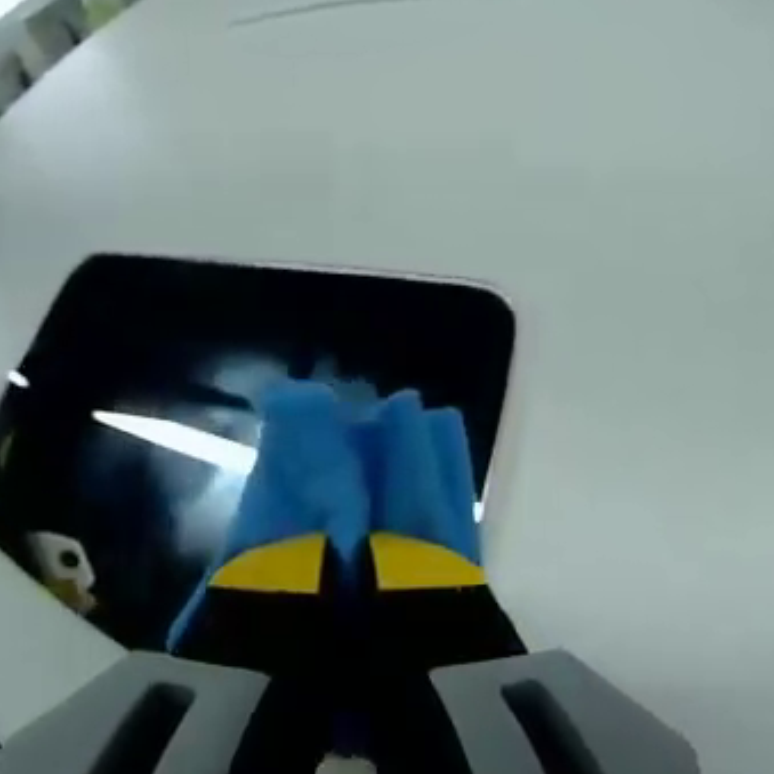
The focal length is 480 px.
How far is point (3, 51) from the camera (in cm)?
336.7
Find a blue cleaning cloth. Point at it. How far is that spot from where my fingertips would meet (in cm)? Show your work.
Where the fingertips would meet: pixel (362, 517), depth ≈ 12.8 cm
Blue cleaning cloth: pixel (345, 471), depth ≈ 11.3 cm
Ahead = object depth - fingertip depth = 11.3 - 12.8 = -1.5 cm
Right of the fingertips ≈ -0.6 cm
Down from the fingertips ≈ -1.9 cm
Total distance = √(ahead² + right² + down²) = √((-1.5)² + (-0.6)² + (-1.9)²) = 2.5 cm
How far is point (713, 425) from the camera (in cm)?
11.2
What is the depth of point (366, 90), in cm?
27.0
